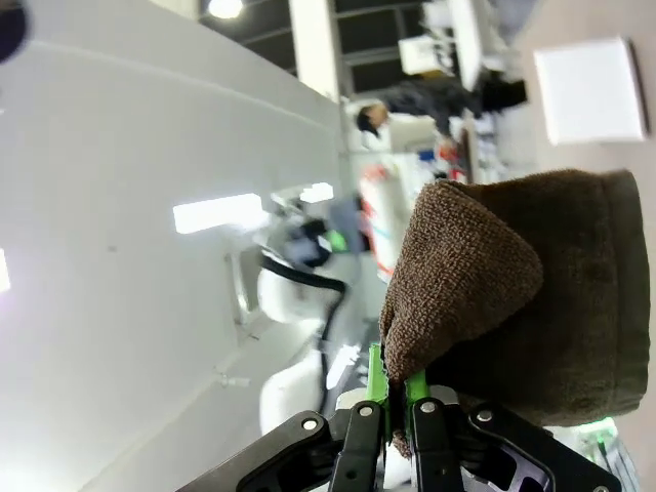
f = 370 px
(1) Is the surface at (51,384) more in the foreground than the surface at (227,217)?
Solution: yes
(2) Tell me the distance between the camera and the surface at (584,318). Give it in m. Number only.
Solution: 0.11
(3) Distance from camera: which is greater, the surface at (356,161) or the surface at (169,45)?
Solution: surface at (356,161)
